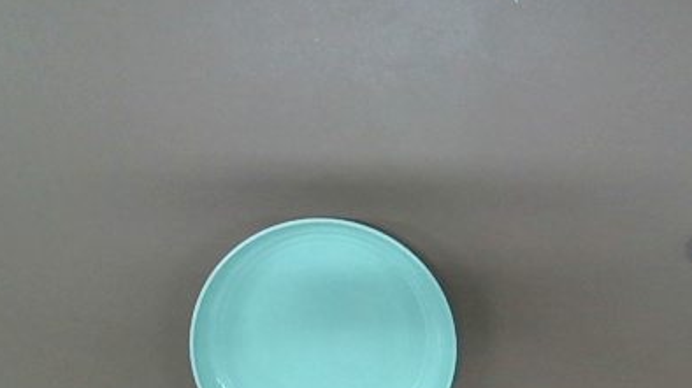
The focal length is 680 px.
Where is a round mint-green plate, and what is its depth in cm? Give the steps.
Position in the image: (322, 325)
Endpoints: (190, 345), (455, 345)
Apparent size = 455 - 190 = 265 px
True size: about 19.7 cm
Distance = focal length * true size / apparent size = 680 * 19.7 / 265 = 50.6 cm
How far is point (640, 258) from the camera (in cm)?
51.5
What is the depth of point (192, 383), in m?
0.534
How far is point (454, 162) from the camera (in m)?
0.511
